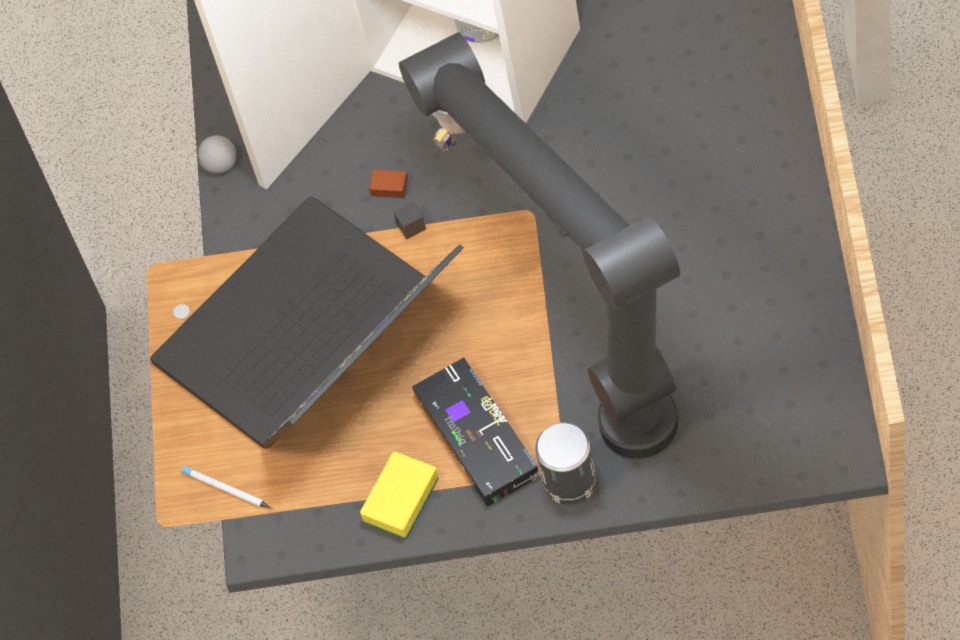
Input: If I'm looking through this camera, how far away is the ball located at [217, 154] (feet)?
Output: 14.2 ft
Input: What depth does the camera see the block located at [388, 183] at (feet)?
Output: 14.1 ft
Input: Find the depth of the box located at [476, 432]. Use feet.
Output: 13.3 ft
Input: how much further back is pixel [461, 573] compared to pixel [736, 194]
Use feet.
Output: 2.5 ft
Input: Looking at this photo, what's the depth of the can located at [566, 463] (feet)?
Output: 12.9 ft
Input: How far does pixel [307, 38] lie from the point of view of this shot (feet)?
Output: 13.9 ft
